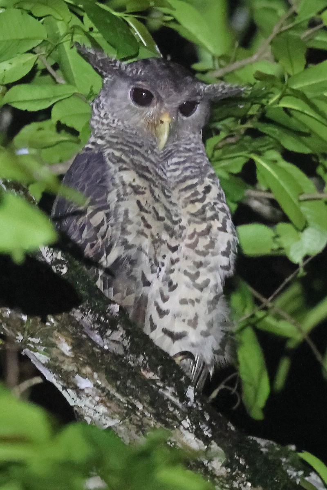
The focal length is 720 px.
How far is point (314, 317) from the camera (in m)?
0.854
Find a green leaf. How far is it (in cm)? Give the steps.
Position in the image: (252, 373)
Edges: (246, 326), (258, 419)
Size in pixels = √((258 − 246)² + (419 − 326)²) = 94 px
Physical size ≈ 10.5 cm
Depth = focal length × physical size / size in pixels = 720 × 10.5 / 94 = 80.4 cm
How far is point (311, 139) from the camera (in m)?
0.728
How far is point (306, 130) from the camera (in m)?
0.720
